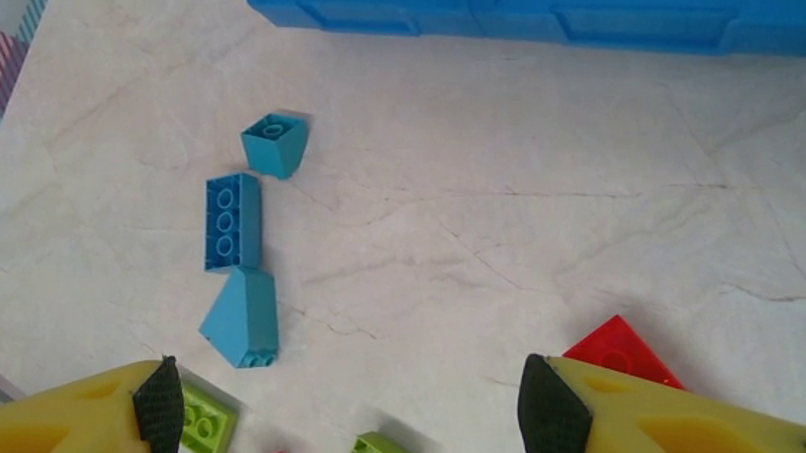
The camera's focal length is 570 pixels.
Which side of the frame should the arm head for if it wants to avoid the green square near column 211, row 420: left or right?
right
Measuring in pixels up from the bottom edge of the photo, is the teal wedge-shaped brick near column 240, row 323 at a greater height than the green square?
yes
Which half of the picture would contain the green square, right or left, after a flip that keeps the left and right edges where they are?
left
